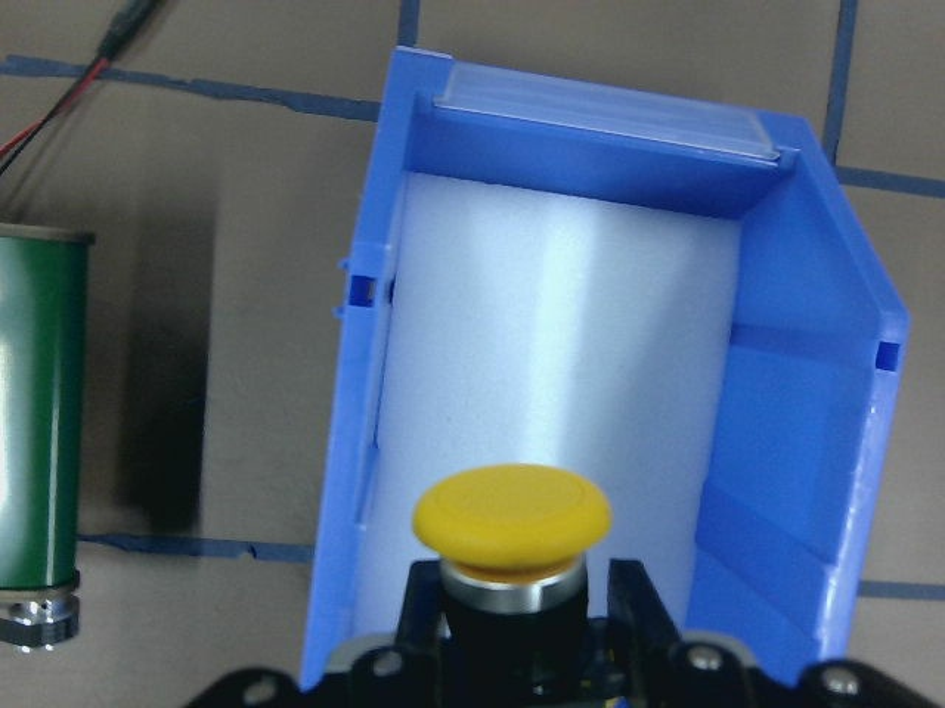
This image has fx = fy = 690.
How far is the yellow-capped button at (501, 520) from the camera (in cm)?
14.7
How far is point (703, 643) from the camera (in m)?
0.11
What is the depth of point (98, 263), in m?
0.35
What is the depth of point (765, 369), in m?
0.32
